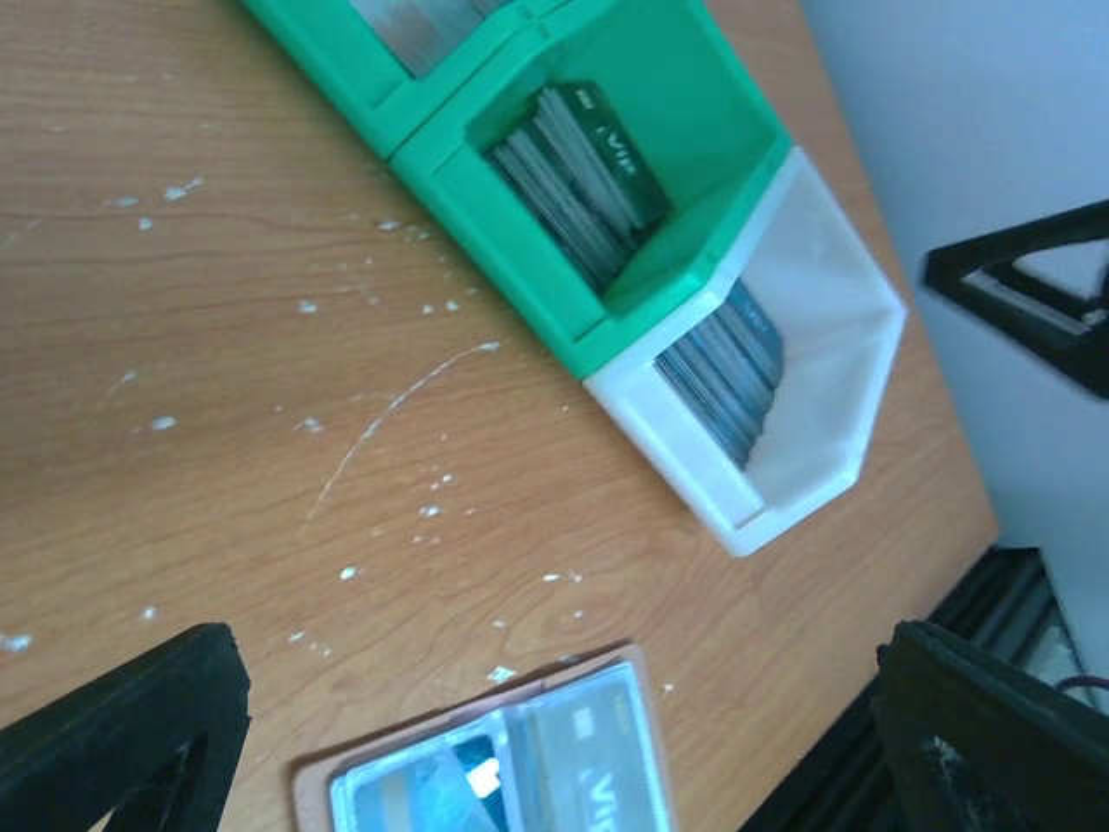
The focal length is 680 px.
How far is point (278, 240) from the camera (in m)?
0.259
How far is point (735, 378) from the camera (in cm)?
37.6
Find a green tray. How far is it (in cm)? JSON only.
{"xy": [714, 143], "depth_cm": 36.7}
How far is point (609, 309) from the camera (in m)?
0.312
